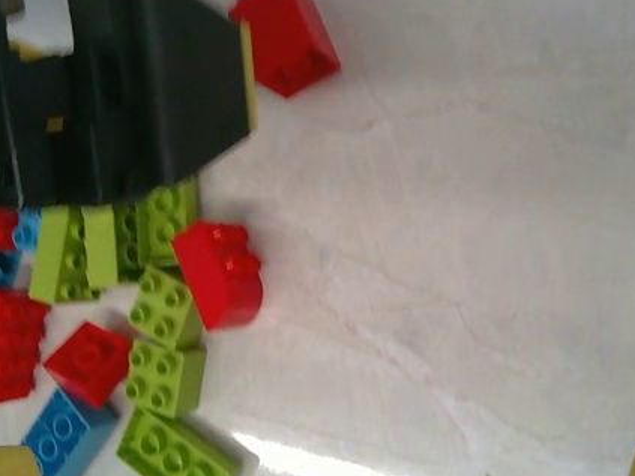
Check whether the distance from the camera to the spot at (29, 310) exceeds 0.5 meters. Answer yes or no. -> No.
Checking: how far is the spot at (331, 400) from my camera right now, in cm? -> 26.8
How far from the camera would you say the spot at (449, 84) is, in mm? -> 254
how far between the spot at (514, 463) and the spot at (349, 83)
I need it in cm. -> 17.9
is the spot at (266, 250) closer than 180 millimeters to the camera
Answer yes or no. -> No.
